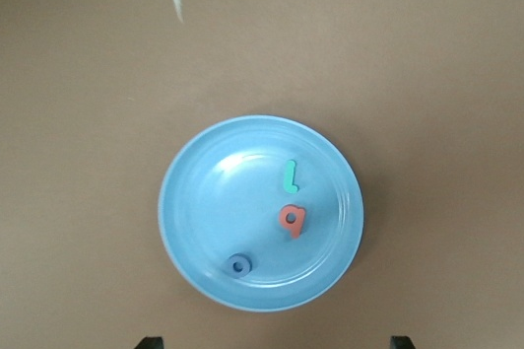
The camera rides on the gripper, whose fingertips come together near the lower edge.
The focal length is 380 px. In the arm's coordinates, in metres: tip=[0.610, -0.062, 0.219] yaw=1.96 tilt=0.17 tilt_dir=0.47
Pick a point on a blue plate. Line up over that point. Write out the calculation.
Blue plate: at (261, 201)
Spot straight below the gripper: (288, 206)
Error right in the picture ~ -0.027 m
Error up in the picture ~ 0.003 m
Picture right, in the arm's axes = (cos(yaw), sin(yaw)) = (cos(1.96), sin(1.96)) = (-0.379, 0.925)
Picture up, in the arm's axes = (-sin(yaw), cos(yaw)) = (-0.925, -0.379)
Move = error right * picture right + error up * picture up = -0.027 * (-0.379, 0.925) + 0.003 * (-0.925, -0.379) = (0.007, -0.026) m
Target = tip + move = (0.610, -0.062) + (0.007, -0.026) = (0.617, -0.088) m
Length of the move = sqrt(0.007**2 + (-0.026)**2) = 0.027 m
Lined up before moving (within 0.02 m)? 0.027 >= 0.02, so no
